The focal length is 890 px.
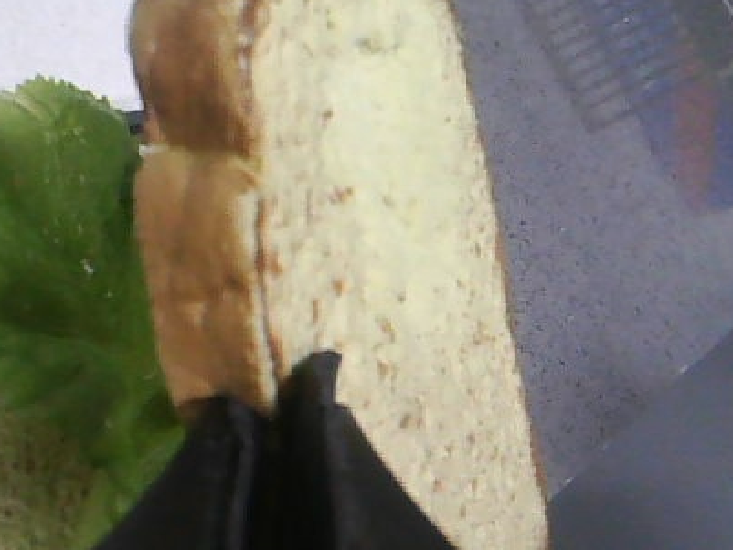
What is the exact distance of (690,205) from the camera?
0.632 metres

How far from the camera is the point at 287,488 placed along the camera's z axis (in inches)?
4.44

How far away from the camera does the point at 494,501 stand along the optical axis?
0.191 meters

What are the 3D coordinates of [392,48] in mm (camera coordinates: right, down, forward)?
(4, -39, 155)

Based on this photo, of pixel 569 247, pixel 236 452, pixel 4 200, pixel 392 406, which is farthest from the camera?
pixel 569 247

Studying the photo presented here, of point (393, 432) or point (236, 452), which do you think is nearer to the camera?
point (236, 452)

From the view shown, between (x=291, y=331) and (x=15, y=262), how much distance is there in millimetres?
117

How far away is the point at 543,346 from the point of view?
17.46 inches

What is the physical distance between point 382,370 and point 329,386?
0.094ft

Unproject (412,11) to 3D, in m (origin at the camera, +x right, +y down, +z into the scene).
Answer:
(0.008, -0.047, 0.161)

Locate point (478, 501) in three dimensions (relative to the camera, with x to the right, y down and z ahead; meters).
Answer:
(0.022, 0.045, 0.183)

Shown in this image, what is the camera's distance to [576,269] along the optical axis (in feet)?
1.622

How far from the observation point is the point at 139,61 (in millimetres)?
120

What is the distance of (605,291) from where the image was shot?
507 millimetres

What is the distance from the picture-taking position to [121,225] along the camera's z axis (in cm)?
23.9

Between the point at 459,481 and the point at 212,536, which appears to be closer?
the point at 212,536

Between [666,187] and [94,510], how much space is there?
19.37 inches

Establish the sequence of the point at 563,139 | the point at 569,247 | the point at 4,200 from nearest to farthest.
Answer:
the point at 4,200
the point at 569,247
the point at 563,139

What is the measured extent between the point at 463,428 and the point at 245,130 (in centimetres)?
8.6

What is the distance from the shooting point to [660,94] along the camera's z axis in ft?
2.224

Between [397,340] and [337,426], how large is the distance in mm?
48

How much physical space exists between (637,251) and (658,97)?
0.176m
